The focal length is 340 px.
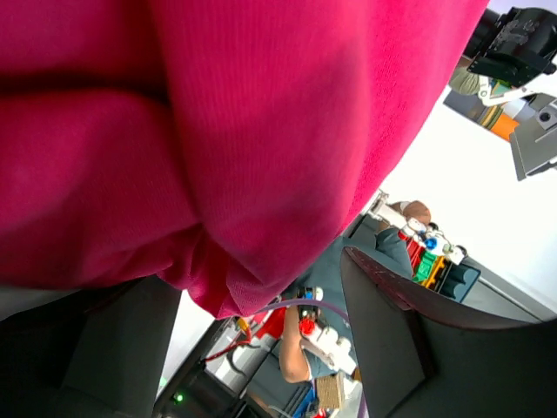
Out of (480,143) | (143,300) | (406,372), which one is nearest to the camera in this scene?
(406,372)

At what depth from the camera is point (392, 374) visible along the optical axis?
8.7 centimetres

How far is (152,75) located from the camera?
6.2cm

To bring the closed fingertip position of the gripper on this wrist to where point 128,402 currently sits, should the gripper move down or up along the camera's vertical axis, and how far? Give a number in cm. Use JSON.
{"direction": "down", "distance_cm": 3.6}

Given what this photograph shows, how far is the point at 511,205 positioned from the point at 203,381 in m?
1.999

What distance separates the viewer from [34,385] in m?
0.060

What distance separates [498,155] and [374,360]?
2082 millimetres

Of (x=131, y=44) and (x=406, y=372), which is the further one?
(x=406, y=372)

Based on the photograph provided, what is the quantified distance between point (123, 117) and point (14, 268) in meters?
0.041

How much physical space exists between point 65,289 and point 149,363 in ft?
0.128

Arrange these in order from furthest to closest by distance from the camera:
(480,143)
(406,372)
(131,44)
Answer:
(480,143), (406,372), (131,44)

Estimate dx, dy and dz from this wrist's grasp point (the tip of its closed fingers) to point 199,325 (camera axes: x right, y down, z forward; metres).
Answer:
(-0.064, 0.085, 0.163)

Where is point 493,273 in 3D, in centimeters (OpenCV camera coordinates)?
(124.5, 33.2, 192.2)

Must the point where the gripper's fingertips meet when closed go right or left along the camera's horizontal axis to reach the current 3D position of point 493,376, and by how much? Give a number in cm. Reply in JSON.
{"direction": "right", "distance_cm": 4.0}

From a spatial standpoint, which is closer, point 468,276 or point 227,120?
point 227,120

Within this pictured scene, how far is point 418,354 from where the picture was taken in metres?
0.071

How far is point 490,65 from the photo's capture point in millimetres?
457

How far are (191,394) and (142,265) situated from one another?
341mm

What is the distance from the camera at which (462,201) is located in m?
1.874

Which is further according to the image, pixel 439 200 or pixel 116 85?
pixel 439 200

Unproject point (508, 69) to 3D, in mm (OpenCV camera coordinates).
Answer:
(308, -192, 442)

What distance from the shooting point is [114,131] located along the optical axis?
0.063 metres

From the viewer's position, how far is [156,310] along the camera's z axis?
0.116 meters

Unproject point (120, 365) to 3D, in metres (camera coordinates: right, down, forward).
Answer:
(-0.041, 0.040, 0.089)

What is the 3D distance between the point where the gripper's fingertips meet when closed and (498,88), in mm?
492

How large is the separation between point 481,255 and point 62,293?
7.257ft

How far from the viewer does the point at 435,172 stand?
1.872m
